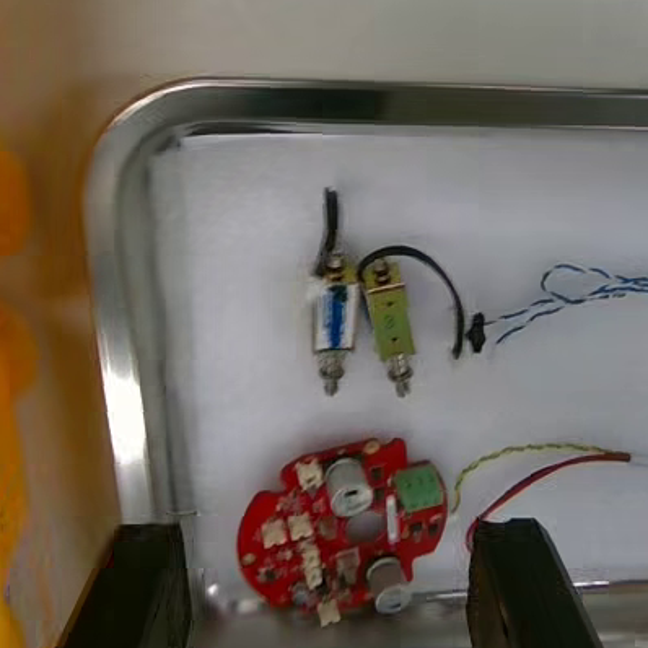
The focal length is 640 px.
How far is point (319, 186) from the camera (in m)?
0.216
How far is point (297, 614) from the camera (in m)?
0.285
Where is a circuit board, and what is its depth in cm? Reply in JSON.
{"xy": [336, 533], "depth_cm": 26.4}
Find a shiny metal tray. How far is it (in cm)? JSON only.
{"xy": [127, 305], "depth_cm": 19.8}
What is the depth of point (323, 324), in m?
0.221
